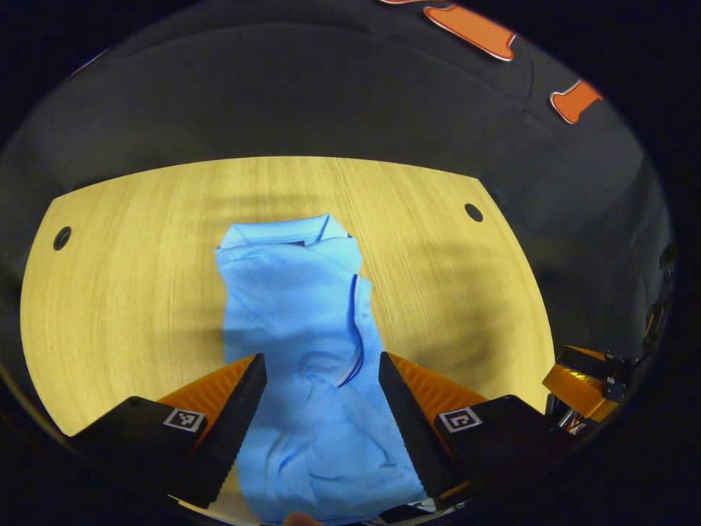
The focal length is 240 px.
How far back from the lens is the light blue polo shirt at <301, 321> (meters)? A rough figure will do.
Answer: 0.24
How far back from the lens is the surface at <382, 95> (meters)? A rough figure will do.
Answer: 0.26
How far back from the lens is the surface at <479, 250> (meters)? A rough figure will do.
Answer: 0.41
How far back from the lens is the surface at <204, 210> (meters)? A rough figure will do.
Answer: 0.28
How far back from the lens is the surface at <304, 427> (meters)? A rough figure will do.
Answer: 0.19
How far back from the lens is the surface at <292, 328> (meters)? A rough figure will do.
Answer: 0.24
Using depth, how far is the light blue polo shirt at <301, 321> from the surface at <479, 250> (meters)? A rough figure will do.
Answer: 0.36
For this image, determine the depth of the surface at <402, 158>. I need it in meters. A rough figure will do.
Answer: 0.44
